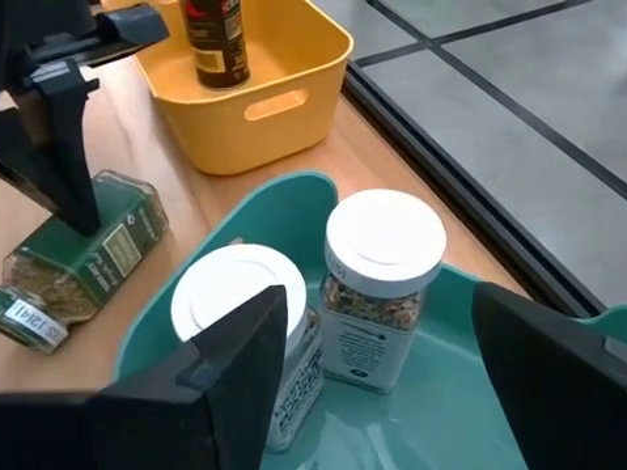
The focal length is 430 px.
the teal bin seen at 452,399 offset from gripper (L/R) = Right 2.1 in.
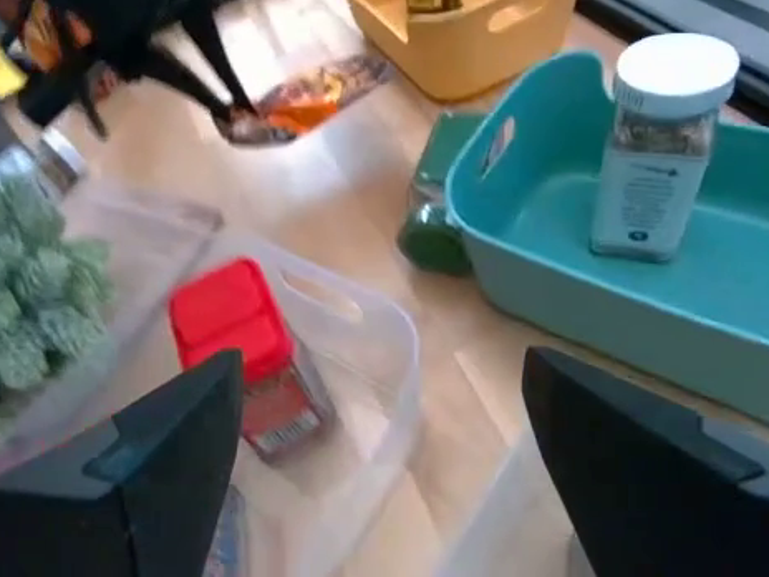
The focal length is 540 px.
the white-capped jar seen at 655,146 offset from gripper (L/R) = Right 5.3 in.
